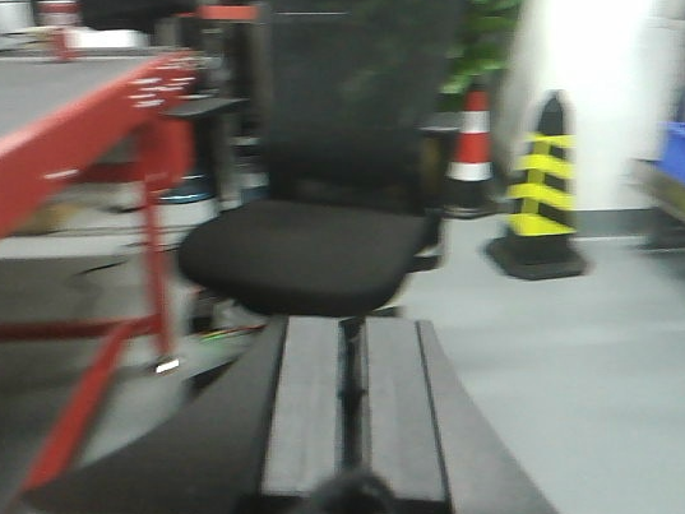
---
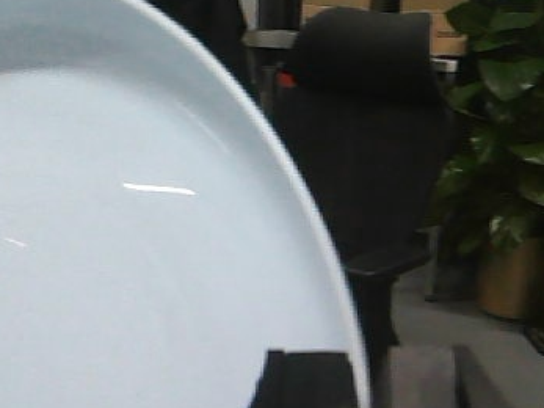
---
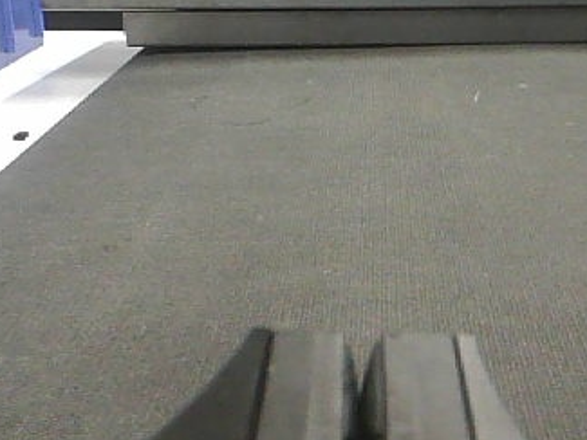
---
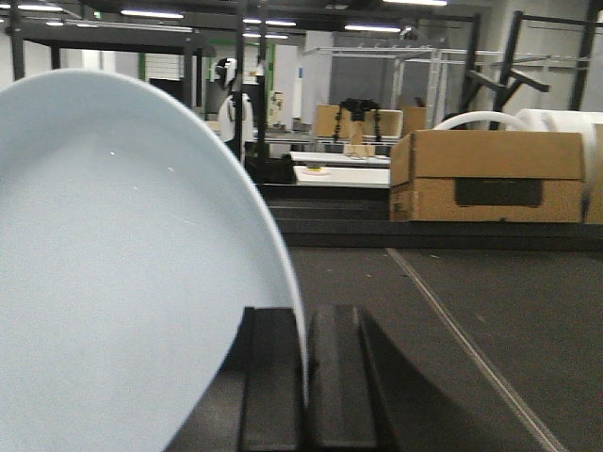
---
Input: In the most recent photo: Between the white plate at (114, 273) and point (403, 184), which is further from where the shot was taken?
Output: Point (403, 184)
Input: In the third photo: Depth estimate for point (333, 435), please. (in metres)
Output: 0.09 m
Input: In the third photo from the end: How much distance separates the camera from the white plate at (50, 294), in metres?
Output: 0.17 m
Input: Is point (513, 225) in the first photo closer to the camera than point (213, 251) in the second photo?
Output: Nope
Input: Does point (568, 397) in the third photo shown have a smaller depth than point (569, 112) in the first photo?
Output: Yep
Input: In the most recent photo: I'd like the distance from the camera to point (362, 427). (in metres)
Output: 0.08 m
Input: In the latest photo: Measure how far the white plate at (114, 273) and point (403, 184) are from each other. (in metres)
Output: 1.26 m
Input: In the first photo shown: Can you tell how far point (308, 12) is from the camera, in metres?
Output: 1.50 m
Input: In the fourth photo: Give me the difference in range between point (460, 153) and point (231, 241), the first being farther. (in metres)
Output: 1.09 m
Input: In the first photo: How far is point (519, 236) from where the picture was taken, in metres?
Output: 2.14 m
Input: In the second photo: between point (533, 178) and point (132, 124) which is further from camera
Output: Point (533, 178)
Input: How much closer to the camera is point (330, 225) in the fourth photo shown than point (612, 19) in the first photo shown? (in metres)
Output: 0.83 m
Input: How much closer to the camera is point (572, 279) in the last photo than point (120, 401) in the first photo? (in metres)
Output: 0.45 m
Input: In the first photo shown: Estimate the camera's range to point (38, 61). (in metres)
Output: 1.42 m
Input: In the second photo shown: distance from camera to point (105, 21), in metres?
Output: 0.16 m
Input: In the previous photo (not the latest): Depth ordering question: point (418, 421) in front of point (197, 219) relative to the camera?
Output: Yep
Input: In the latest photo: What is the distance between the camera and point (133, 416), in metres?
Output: 0.16 m
